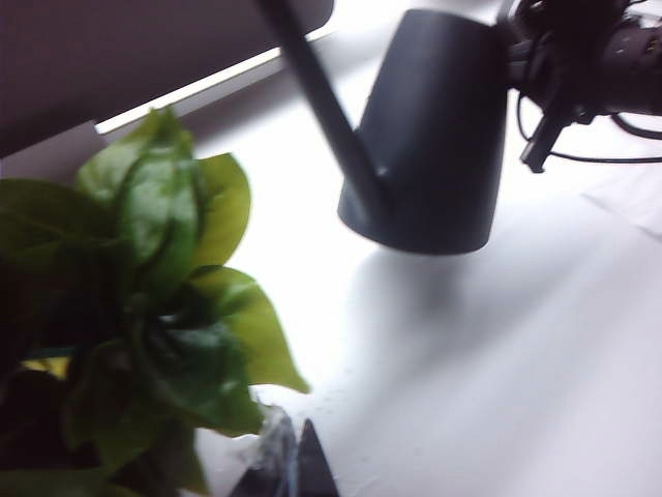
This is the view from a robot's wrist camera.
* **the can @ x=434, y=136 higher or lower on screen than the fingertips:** higher
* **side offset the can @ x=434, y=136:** right by 8 cm
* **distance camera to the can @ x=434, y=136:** 36 cm
